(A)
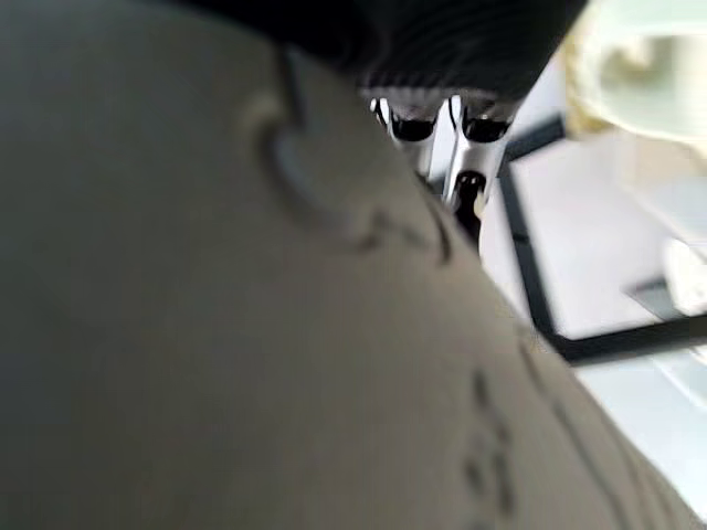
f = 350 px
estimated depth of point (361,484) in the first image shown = 3cm
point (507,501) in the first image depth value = 5cm
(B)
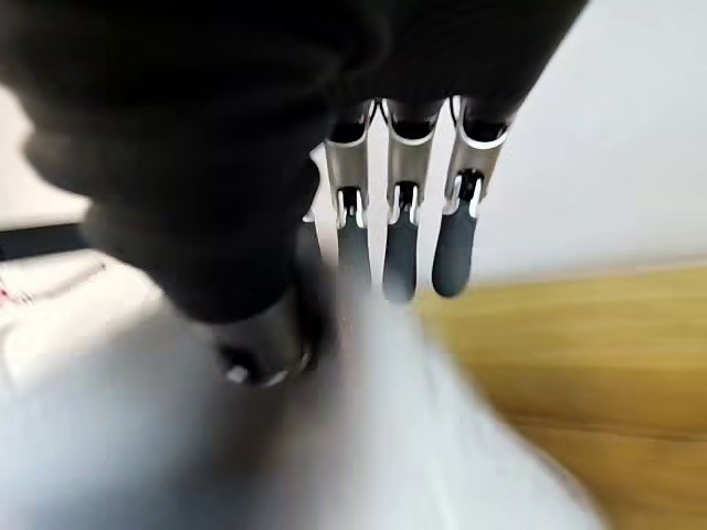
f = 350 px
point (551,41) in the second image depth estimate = 6cm
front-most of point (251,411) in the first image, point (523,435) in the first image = Point (251,411) in the first image
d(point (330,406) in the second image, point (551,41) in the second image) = 9cm
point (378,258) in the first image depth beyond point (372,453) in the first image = 2cm
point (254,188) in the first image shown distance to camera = 5cm
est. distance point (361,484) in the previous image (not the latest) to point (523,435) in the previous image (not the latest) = 4cm
